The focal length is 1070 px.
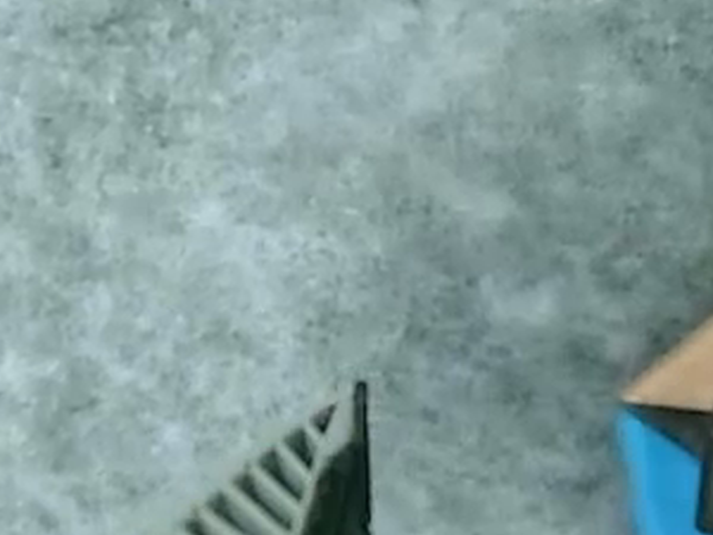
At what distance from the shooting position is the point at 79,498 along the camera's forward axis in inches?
5.70

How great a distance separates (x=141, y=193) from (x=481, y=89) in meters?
0.04

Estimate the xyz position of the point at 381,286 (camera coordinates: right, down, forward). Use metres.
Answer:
(0.003, 0.002, 0.138)

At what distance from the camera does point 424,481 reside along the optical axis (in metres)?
0.14

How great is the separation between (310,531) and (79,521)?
5.4cm

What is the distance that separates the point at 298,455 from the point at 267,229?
35mm

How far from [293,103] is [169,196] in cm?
2.0

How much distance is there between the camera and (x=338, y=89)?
0.449ft

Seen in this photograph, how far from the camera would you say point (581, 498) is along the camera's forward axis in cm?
13.7

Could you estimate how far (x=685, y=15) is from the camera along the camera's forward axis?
0.13 metres

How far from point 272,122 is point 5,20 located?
35mm

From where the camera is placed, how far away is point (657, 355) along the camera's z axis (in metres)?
0.14

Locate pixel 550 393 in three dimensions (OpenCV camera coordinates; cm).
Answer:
(2.5, 1.6, 13.7)

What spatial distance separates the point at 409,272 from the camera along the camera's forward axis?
13.8cm

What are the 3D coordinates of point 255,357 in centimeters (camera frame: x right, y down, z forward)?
(-1.3, 1.2, 14.1)

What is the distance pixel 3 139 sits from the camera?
0.14 metres

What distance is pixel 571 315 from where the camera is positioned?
136 mm

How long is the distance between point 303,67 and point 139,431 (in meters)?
0.05
